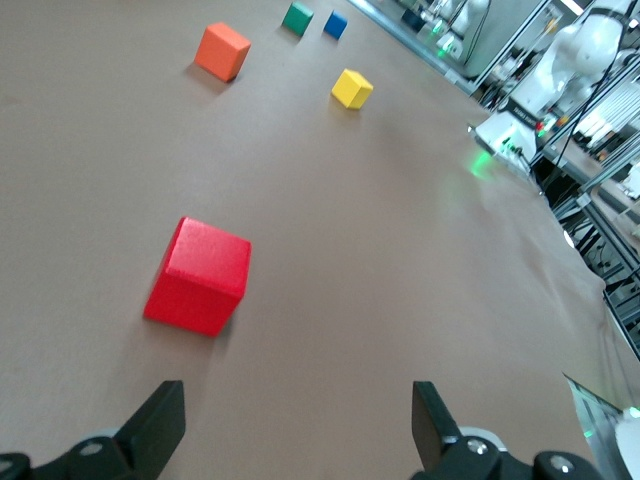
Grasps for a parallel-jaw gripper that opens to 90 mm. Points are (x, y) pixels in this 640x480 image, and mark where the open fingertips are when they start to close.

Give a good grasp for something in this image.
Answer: [[141, 264], [245, 300]]

